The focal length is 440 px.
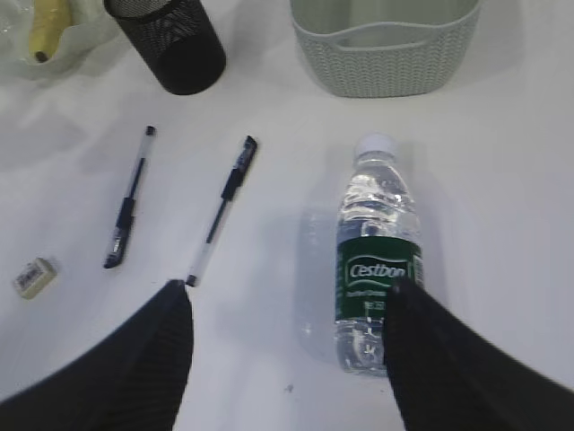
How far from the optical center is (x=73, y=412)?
2.51 inches

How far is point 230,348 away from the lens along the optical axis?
13.44 inches

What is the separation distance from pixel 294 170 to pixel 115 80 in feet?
0.835

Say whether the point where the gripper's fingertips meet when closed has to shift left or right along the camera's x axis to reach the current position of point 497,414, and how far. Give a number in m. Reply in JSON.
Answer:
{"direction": "right", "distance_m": 0.030}

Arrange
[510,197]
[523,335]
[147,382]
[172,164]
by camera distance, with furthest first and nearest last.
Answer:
[172,164]
[510,197]
[523,335]
[147,382]

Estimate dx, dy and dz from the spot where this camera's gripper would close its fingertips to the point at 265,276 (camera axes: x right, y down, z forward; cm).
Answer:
(-1.8, 3.8, 24.0)

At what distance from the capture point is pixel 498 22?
1.379 ft

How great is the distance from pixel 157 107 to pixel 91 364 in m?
0.428

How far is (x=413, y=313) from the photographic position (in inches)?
3.75

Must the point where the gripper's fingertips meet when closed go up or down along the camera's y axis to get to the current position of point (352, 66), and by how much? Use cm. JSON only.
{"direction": "up", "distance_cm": 13.5}

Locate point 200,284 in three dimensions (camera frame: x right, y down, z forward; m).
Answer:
(-0.074, 0.072, 0.371)

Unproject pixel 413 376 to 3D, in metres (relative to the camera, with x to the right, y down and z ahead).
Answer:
(0.027, 0.039, 0.097)

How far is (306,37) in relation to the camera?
0.347m

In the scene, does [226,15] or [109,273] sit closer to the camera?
[109,273]

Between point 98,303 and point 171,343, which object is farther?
point 98,303

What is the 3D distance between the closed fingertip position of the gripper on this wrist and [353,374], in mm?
221

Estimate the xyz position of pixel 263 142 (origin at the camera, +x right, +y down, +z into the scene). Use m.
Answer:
(-0.025, -0.054, 0.421)

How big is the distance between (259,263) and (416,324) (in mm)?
280

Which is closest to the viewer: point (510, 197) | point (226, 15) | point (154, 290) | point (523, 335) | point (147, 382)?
point (147, 382)

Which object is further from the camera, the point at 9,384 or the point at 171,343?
the point at 9,384

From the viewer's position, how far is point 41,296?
0.401 m

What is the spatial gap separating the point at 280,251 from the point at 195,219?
87 mm

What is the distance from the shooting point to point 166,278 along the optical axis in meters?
0.380

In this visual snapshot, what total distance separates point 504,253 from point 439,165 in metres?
0.087

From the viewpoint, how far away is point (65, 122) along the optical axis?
49.4cm

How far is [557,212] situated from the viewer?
1.082 ft

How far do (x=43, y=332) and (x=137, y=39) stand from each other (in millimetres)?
274
